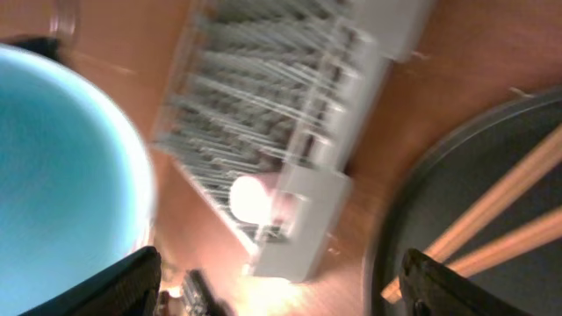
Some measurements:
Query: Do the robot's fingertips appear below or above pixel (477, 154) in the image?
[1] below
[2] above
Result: 1
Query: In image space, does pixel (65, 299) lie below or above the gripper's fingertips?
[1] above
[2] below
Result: 2
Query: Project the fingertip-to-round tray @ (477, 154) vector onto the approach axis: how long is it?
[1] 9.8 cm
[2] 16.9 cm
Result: 2
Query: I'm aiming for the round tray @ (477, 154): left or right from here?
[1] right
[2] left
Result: 1
